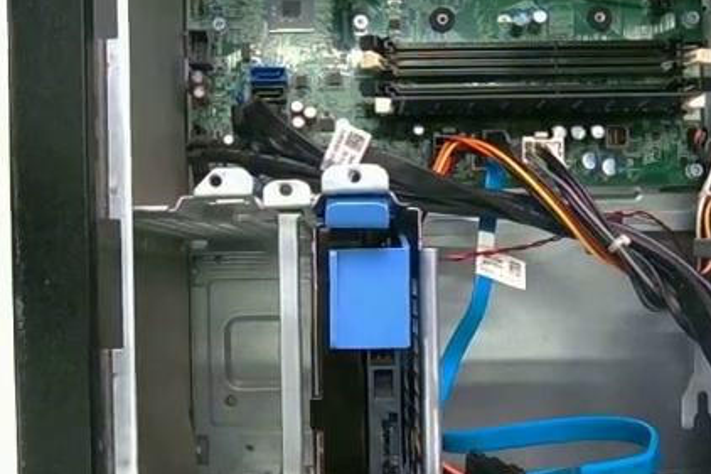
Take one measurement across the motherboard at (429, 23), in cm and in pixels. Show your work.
True size ≈ 24.6 cm
Edges: (189, 23), (703, 23)
Size in pixels = 703 - 189 = 514 px
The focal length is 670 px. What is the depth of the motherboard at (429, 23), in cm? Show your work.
Distance from the camera = focal length * true size / size in pixels = 670 * 24.6 / 514 = 32.1 cm
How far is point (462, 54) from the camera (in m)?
0.312
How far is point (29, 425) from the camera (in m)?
0.159
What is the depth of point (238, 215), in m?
0.209
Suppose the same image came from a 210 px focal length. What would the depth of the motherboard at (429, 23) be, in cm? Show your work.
Distance from the camera = focal length * true size / size in pixels = 210 * 24.6 / 514 = 10.1 cm
